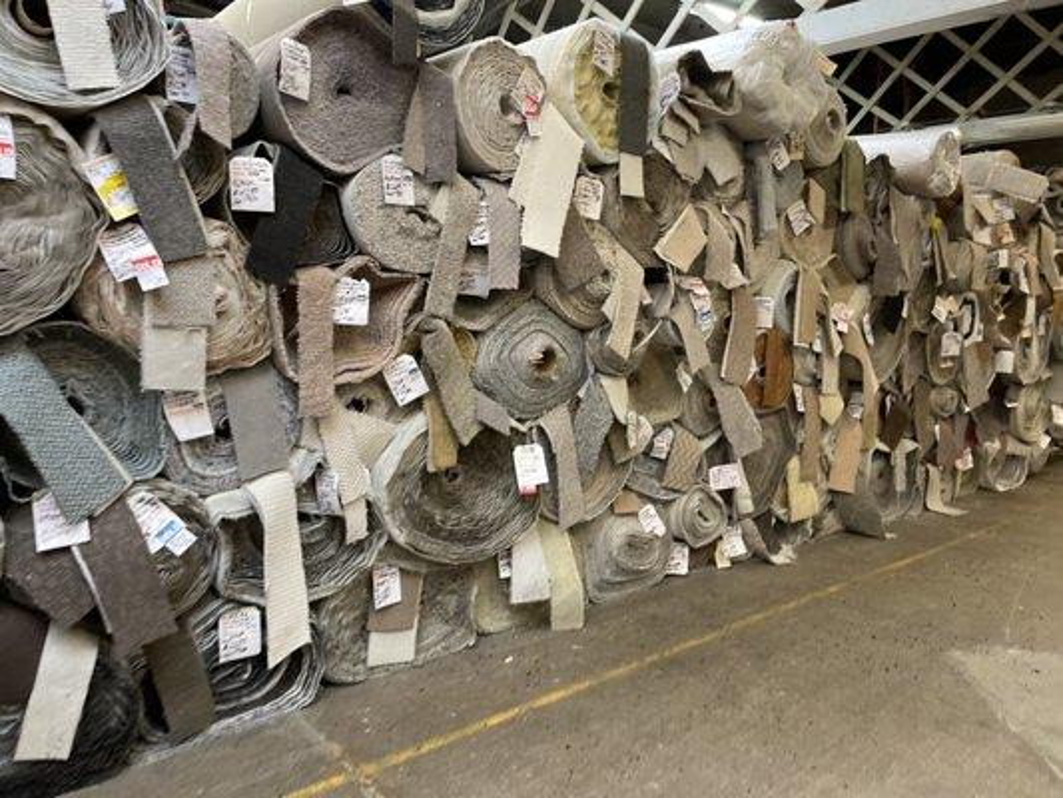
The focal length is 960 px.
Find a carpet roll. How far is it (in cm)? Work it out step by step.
Position in the image: (228, 298)
Opposite edges: (74, 300), (266, 312)
Span in pixels = √((266 − 74)² + (312 − 300)²) = 192 px
Real span ≈ 39.7 cm
Depth = focal length × real span ÷ span in pixels = 960 × 39.7 ÷ 192 = 198.5 cm
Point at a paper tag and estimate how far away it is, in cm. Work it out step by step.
Position in the image: (110, 186)
Opposite edges: (94, 158), (128, 216)
Span in pixels = √((128 − 94)² + (216 − 158)²) = 67 px
Real span ≈ 12.8 cm
Depth = focal length × real span ÷ span in pixels = 960 × 12.8 ÷ 67 = 183.4 cm
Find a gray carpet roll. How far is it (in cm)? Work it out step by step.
Position in the image: (338, 90)
Opposite edges: (338, 8), (340, 174)
Span in pixels = √((340 − 338)² + (174 − 8)²) = 166 px
Real span ≈ 36.7 cm
Depth = focal length × real span ÷ span in pixels = 960 × 36.7 ÷ 166 = 212.2 cm
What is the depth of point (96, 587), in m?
1.86
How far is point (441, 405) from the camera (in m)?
2.31
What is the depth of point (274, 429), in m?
2.09
